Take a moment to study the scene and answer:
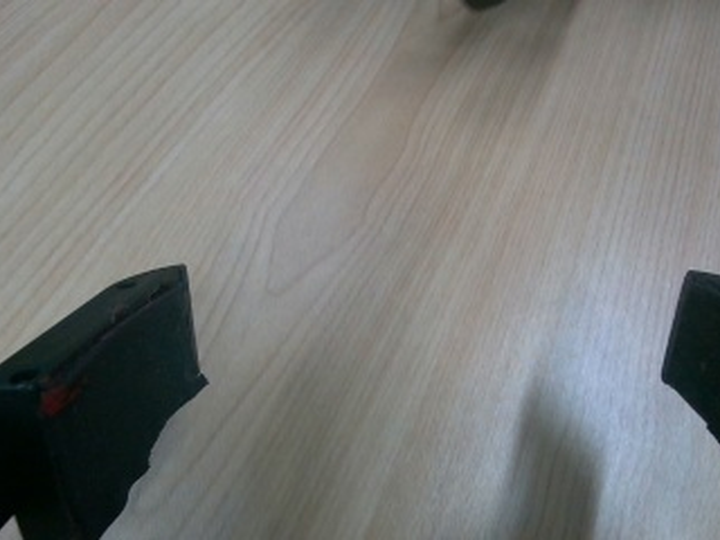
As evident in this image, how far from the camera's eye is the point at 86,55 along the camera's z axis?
0.595 ft

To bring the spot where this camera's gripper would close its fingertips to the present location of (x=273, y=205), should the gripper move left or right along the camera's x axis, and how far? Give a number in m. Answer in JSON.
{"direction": "left", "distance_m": 0.041}

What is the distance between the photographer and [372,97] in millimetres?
166

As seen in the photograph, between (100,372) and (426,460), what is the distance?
7.3 centimetres

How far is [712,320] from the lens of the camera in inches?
3.03

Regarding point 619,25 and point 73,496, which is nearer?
point 73,496

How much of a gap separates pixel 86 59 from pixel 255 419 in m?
0.148

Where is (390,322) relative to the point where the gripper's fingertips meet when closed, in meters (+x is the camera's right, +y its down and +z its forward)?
(-0.007, 0.006, 0.014)

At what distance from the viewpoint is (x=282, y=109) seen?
0.165 meters

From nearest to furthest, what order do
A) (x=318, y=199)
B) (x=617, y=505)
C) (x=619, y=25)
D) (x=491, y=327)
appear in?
(x=617, y=505)
(x=491, y=327)
(x=318, y=199)
(x=619, y=25)

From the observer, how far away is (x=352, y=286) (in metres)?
0.132

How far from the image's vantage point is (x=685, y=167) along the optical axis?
147 mm

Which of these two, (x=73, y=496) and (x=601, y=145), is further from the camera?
(x=601, y=145)

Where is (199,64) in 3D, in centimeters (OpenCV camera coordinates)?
(-5.7, -7.4, 17.7)

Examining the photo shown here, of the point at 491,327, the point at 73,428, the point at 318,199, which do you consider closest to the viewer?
the point at 73,428

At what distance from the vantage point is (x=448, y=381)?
119mm

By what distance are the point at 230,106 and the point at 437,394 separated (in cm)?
11.6

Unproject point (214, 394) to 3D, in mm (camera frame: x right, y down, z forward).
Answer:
(-35, 30, 120)

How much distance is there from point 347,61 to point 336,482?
139 mm

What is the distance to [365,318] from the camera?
0.128 m

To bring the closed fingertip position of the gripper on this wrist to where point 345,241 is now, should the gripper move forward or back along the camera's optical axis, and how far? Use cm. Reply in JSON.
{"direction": "forward", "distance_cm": 2.6}

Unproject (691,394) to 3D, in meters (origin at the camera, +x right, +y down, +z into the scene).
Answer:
(0.059, 0.022, 0.083)

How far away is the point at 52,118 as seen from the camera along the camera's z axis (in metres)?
0.167

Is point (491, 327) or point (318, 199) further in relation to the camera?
point (318, 199)

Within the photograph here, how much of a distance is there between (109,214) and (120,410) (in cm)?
9.2

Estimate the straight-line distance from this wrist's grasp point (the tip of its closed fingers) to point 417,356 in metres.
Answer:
0.017

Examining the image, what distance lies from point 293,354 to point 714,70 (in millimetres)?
176
